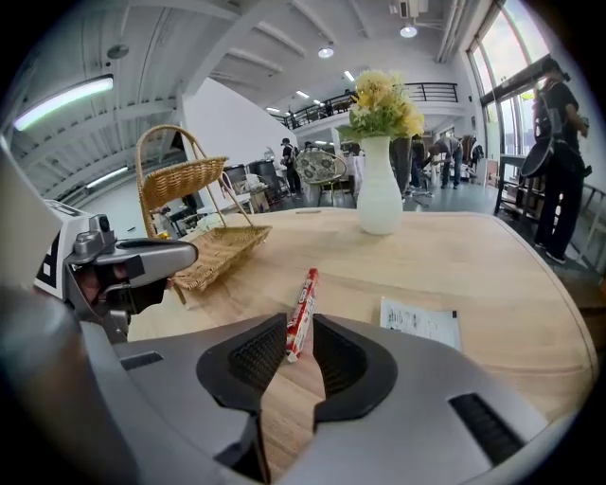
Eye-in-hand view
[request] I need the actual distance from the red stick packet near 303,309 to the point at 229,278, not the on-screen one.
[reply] 18.8 cm.
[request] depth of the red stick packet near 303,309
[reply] 15.0 cm.
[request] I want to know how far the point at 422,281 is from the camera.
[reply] 16.0 cm.
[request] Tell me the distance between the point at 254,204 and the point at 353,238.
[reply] 240.7 cm.
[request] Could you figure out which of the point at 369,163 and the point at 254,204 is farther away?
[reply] The point at 254,204.
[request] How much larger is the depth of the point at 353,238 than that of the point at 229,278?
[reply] 4.1 cm.
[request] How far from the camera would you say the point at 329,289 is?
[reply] 19.5 cm.
